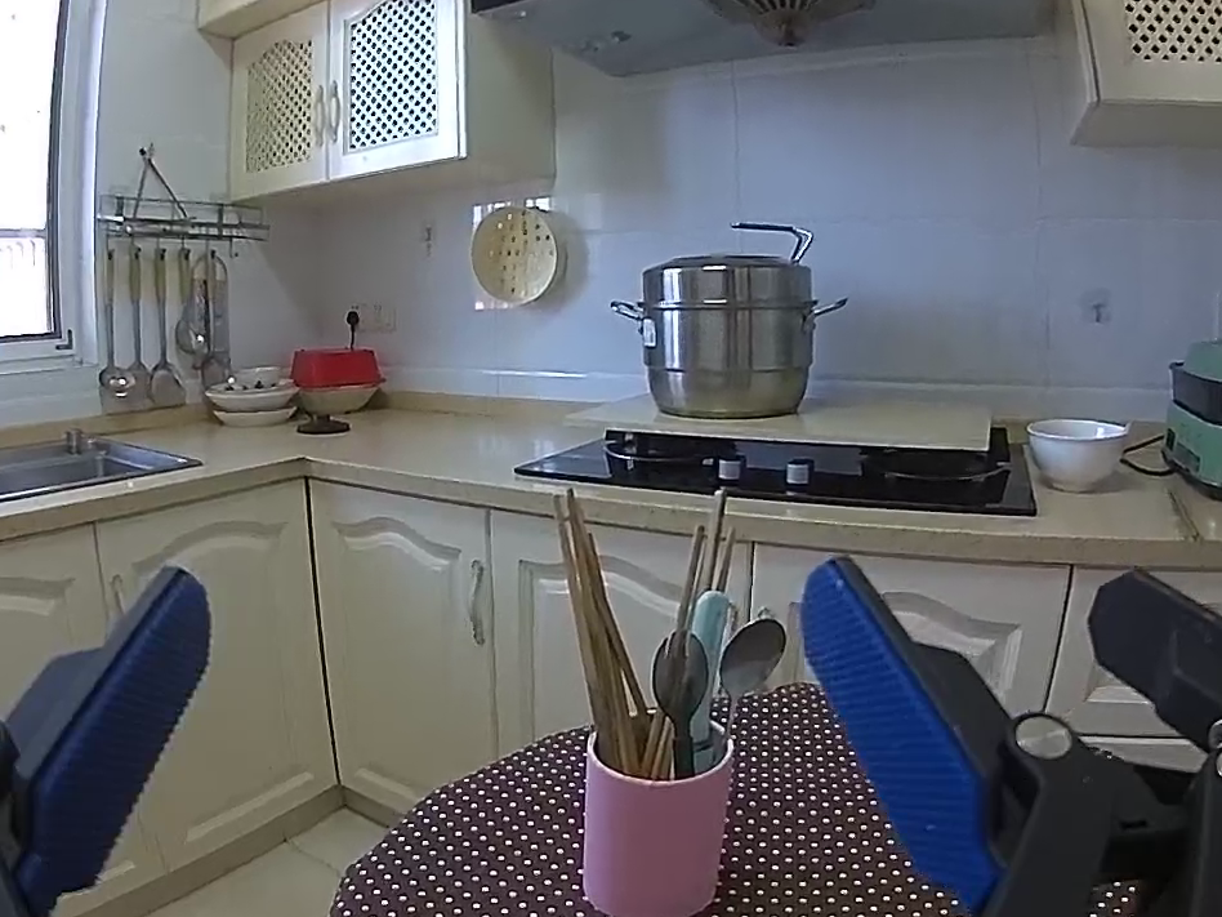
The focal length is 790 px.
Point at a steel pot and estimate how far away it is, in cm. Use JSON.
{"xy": [727, 326], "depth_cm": 107.9}
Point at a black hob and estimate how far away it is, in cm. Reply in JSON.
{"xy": [884, 479], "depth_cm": 95.4}
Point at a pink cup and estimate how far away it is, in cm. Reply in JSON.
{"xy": [649, 833], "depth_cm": 34.8}
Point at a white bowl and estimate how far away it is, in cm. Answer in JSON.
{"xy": [1071, 449], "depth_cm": 80.8}
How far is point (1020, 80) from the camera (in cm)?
106.1
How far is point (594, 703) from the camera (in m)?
0.412
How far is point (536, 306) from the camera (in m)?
1.639
